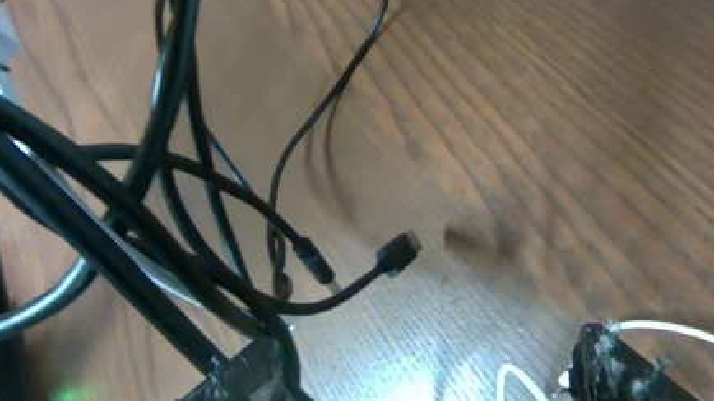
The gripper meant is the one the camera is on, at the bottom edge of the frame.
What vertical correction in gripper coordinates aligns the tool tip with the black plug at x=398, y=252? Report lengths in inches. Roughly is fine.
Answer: 3 down
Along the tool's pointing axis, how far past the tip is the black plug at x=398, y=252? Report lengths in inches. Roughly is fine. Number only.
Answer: 8
